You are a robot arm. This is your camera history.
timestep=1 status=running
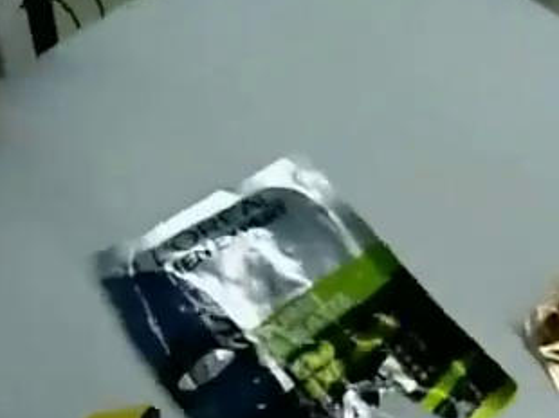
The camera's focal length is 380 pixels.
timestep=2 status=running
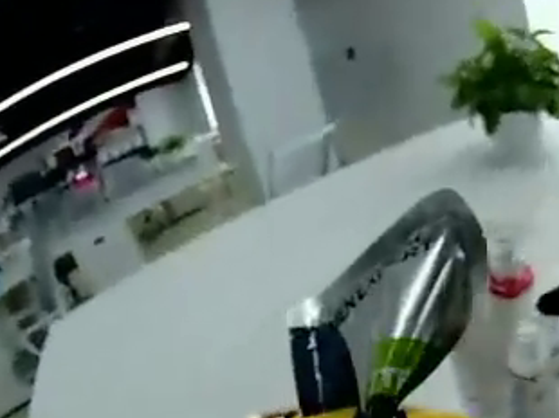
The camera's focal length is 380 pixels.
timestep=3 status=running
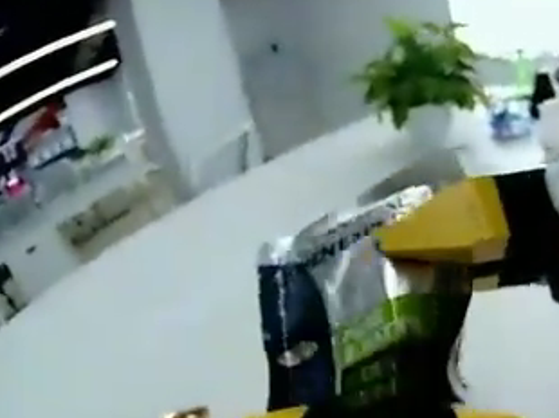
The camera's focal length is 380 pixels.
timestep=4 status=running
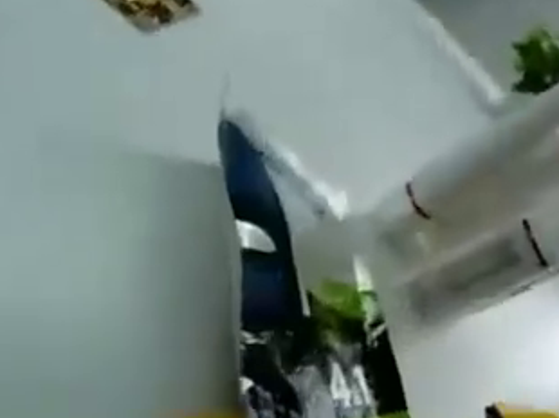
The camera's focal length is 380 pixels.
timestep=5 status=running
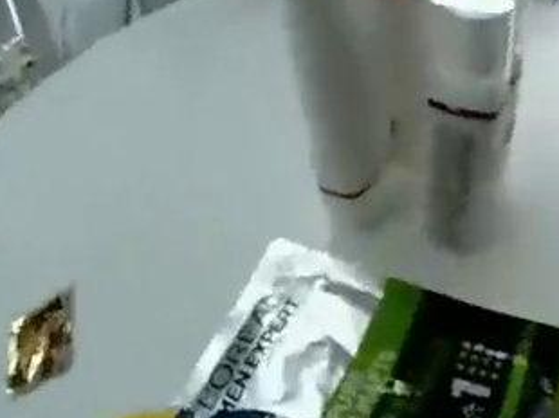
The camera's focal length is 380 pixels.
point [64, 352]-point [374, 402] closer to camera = point [374, 402]
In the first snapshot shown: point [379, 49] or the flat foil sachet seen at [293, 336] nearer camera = the flat foil sachet seen at [293, 336]
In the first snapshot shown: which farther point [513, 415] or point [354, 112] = point [354, 112]
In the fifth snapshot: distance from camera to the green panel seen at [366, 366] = 141 millimeters
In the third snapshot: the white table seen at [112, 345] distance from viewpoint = 611 millimeters
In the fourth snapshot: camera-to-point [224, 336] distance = 133 millimeters
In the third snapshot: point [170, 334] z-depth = 582 millimeters
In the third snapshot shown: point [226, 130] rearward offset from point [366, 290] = 2924 millimeters
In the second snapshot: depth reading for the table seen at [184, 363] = 560 millimeters
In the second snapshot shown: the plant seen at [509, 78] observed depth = 818 millimeters
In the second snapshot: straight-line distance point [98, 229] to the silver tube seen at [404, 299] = 2567 millimeters
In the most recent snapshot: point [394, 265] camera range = 180 millimeters
